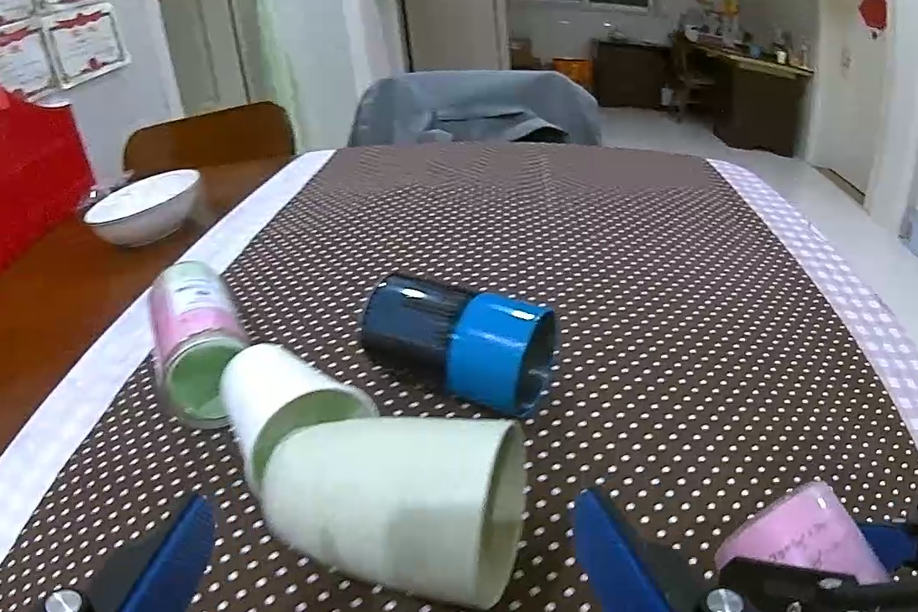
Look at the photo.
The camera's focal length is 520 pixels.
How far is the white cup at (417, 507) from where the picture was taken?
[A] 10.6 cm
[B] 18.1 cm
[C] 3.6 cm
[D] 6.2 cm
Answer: B
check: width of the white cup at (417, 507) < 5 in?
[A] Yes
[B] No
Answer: A
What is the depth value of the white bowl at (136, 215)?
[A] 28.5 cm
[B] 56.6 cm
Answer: B
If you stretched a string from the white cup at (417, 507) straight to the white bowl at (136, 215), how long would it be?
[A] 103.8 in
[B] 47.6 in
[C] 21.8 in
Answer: C
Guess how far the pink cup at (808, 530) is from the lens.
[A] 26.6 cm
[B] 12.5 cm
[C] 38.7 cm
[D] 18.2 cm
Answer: B
